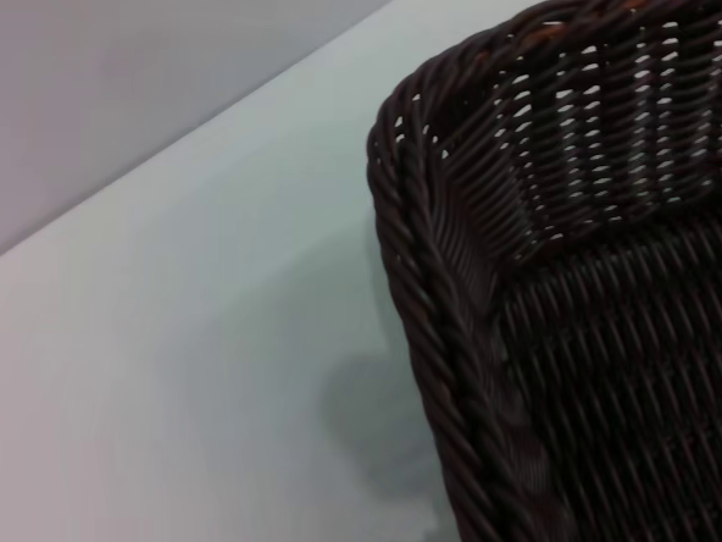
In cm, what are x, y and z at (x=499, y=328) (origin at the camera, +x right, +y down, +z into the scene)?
(7.8, 3.3, 42.2)

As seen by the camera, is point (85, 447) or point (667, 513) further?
point (85, 447)

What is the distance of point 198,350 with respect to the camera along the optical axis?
467 millimetres

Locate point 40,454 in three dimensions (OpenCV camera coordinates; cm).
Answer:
(-19.6, 11.3, 45.7)

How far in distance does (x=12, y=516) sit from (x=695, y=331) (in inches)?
15.78

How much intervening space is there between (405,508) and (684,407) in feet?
0.50

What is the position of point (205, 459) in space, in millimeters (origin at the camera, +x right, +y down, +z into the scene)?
(-91, 110, 434)

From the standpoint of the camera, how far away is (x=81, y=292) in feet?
1.66

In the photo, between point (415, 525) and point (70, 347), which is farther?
point (70, 347)

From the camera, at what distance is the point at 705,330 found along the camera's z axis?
0.40m

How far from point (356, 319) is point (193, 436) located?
12.0cm

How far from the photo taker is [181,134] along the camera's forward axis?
0.55 meters

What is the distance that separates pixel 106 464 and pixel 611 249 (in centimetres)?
32.1

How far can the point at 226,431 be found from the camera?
1.443 ft

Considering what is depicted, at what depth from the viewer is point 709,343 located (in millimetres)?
392

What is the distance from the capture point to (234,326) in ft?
1.54

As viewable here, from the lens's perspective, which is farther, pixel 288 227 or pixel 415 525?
pixel 288 227

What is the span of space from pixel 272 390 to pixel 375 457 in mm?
75

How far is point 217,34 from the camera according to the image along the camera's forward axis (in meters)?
0.50

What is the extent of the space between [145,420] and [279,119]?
229 millimetres

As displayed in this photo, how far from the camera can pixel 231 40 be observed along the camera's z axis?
508mm
